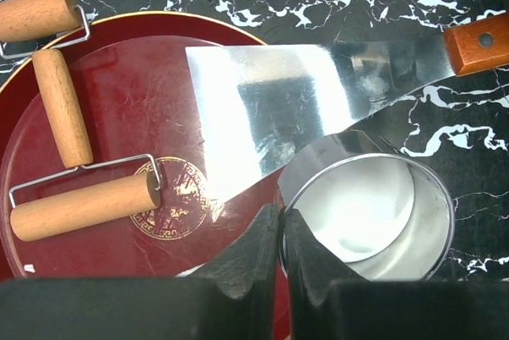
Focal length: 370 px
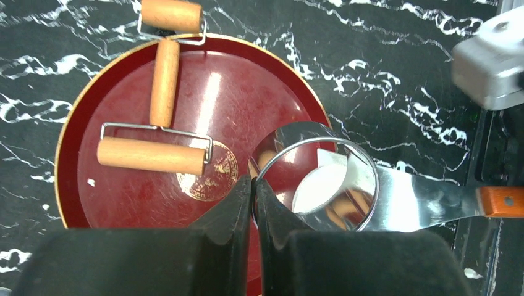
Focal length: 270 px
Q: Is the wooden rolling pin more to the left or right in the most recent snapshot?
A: left
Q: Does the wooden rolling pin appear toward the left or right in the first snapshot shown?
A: left
